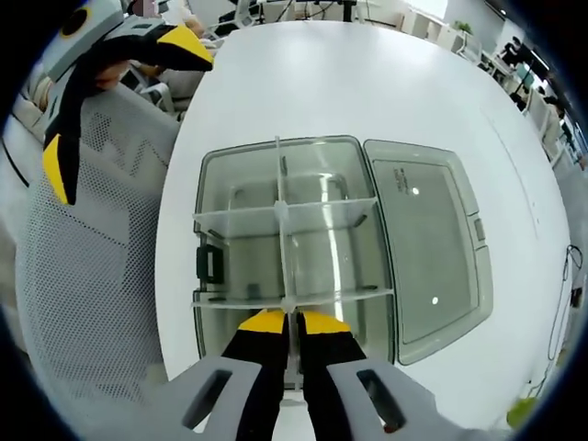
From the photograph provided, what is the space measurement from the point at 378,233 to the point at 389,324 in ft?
0.192

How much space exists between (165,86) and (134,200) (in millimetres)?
985

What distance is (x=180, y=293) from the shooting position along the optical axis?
146 mm

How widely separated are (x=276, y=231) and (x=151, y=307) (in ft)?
0.563

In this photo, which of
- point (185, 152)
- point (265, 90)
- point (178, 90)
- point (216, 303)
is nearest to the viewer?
point (216, 303)

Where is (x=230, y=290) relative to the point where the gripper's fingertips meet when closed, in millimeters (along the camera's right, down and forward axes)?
(-56, -8, 19)

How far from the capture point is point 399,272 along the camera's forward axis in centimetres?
11.0

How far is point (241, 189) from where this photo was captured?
0.170 m

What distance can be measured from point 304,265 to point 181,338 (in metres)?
0.133

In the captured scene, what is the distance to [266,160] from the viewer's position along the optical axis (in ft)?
0.470

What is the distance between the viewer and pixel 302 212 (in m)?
0.121

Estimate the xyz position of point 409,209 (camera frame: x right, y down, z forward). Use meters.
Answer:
(0.085, -0.012, 0.126)

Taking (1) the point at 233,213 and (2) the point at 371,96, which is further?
(2) the point at 371,96

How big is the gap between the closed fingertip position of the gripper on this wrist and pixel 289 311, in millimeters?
34

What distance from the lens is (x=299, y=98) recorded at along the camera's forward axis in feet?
0.678

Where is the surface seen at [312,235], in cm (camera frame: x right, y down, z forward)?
(1.4, 0.9, 15.4)

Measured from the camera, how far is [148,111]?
0.543ft

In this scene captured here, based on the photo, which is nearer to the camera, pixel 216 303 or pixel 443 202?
pixel 216 303

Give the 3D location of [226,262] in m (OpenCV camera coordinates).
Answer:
(-0.056, 0.031, 0.150)

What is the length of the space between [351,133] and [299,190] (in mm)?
90

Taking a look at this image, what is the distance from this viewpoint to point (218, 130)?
0.654ft

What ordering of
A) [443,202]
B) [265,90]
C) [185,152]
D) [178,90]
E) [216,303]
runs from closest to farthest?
1. [216,303]
2. [443,202]
3. [185,152]
4. [265,90]
5. [178,90]

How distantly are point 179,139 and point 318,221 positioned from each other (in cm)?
20.9

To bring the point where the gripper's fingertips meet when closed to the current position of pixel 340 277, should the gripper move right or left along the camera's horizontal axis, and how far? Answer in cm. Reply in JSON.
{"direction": "right", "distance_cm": 3.1}

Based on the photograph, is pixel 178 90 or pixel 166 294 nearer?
pixel 166 294

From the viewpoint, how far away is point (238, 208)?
0.164 m

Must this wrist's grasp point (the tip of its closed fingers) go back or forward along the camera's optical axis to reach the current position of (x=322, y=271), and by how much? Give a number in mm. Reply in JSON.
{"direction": "forward", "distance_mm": 19}
